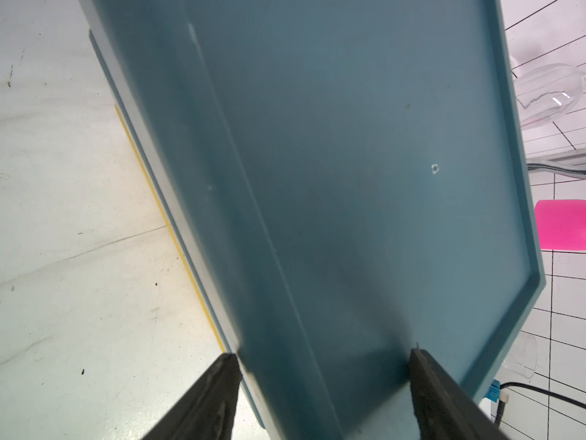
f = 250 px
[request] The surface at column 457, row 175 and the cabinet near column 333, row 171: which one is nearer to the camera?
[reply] the cabinet near column 333, row 171
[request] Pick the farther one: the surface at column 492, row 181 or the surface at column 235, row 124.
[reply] the surface at column 492, row 181
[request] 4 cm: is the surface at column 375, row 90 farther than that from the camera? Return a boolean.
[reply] true
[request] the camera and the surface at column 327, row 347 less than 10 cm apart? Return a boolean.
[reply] true
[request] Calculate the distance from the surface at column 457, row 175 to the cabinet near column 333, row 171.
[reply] 7.3 cm
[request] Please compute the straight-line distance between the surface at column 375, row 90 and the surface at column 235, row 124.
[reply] 5.3 cm
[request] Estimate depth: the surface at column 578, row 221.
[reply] 33.7 cm
